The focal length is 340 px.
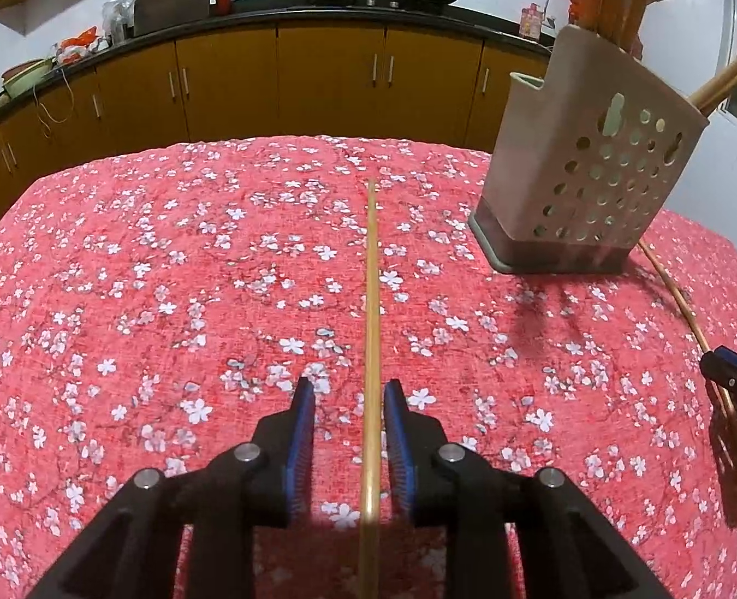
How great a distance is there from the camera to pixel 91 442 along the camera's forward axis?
0.10 metres

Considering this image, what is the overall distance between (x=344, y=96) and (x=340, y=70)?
0.358ft

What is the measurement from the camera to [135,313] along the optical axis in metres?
0.14

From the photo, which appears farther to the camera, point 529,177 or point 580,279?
point 580,279

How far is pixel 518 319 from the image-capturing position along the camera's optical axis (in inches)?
6.52

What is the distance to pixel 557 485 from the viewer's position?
63 mm

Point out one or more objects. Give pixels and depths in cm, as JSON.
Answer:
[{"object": "wooden chopstick", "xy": [372, 291], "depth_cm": 16.2}, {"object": "beige perforated utensil holder", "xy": [585, 170], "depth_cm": 13.6}, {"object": "red flowered tablecloth", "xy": [131, 308], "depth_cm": 14.4}]

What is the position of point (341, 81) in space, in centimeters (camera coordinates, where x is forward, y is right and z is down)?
(104.3, -8.7, -80.3)

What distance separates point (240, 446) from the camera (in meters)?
0.07

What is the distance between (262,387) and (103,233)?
0.18 metres

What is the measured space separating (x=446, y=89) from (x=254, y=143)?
1144 millimetres

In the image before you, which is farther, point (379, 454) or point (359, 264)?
point (359, 264)

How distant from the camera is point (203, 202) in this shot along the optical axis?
0.679 feet

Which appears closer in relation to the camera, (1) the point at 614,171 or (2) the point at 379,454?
(2) the point at 379,454

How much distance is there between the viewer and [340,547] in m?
0.09

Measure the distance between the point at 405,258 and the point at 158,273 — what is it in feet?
0.46

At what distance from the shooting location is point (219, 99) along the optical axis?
1.01 metres

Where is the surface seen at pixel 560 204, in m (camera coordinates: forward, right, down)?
(0.155, 0.104, -0.051)
